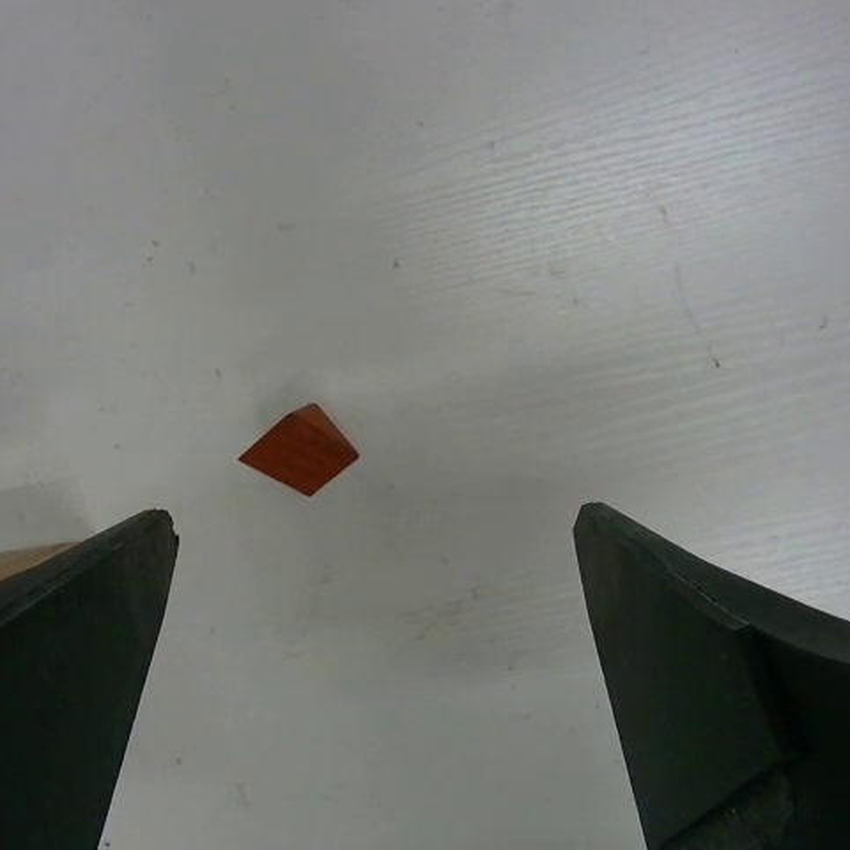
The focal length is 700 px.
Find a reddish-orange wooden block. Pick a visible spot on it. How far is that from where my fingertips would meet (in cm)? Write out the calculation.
Where the fingertips would meet: pixel (373, 520), depth ≈ 14.9 cm
Reddish-orange wooden block: pixel (301, 452), depth ≈ 27.4 cm
Ahead = object depth - fingertip depth = 27.4 - 14.9 = 12.5 cm
Right of the fingertips ≈ -3.2 cm
Down from the fingertips ≈ -1.1 cm
Total distance = √(ahead² + right² + down²) = √(12.5² + (-3.2)² + (-1.1)²) = 12.9 cm
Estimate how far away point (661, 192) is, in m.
0.246
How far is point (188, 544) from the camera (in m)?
0.309
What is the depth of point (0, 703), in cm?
8.5
